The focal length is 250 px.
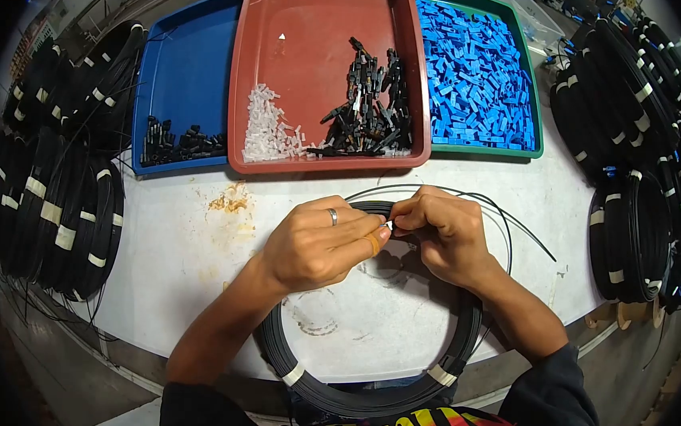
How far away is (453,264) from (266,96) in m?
0.33

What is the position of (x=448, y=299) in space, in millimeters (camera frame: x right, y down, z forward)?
(140, 114, 286)

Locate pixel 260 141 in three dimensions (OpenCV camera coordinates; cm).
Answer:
(-11.3, -10.0, 32.4)

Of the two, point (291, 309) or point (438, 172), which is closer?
point (291, 309)

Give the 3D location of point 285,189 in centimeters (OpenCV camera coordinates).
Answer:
(-7.5, -3.2, 33.2)

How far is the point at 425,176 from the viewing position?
334 mm

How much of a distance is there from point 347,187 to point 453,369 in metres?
0.27

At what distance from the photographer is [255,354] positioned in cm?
27.5

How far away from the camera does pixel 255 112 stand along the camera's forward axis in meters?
0.32

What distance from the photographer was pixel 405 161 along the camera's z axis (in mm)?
305

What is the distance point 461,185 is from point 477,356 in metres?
0.25

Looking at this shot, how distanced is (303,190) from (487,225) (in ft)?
0.88

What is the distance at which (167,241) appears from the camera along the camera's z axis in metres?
0.32

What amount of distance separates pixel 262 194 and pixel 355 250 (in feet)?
0.63

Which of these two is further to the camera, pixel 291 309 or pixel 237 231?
pixel 237 231

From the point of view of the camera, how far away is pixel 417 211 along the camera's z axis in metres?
0.21

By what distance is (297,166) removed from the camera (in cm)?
31.4

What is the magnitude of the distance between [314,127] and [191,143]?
208mm

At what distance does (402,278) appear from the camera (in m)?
0.30

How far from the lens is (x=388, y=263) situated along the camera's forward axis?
0.999 ft
